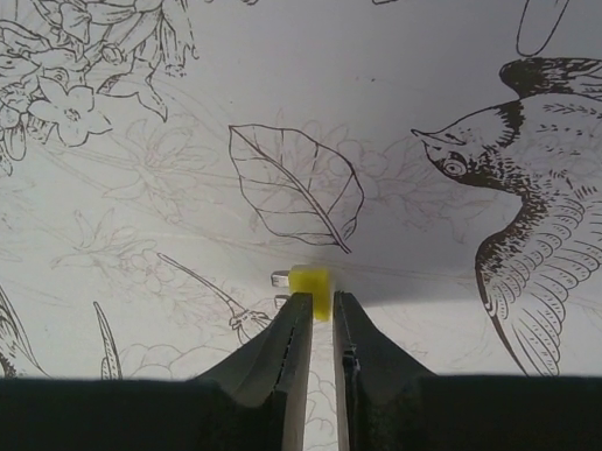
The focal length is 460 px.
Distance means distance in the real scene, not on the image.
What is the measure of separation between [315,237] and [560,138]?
7.3cm

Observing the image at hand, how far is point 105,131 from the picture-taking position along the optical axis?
136mm

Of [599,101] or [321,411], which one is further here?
[321,411]

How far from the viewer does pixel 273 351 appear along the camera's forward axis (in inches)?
3.63

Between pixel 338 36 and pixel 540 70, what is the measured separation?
0.164 ft

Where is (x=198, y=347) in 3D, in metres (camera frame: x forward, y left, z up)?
(0.173, 0.038, -0.046)

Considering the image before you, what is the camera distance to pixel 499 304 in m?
0.144

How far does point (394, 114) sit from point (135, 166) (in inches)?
3.02

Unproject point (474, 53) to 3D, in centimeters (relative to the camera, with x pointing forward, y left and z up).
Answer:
(11.0, -4.2, 4.2)

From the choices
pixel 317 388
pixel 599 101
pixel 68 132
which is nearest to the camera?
pixel 599 101

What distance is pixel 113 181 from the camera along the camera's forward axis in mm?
144

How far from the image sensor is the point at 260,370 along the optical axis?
0.269 ft

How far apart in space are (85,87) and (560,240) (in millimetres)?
141

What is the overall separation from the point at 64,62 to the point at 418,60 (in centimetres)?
9.3

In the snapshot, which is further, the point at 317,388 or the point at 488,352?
the point at 317,388

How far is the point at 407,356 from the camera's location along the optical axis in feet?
0.294

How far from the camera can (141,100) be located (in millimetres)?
130

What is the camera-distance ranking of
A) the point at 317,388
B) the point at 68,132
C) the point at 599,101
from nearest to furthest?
1. the point at 599,101
2. the point at 68,132
3. the point at 317,388

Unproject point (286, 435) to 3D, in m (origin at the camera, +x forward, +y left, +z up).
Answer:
(0.079, 0.003, -0.037)

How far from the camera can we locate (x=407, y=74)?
4.52 inches

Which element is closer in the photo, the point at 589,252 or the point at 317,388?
the point at 589,252

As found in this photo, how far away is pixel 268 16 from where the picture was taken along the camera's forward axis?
11.4cm

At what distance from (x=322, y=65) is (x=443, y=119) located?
0.112ft
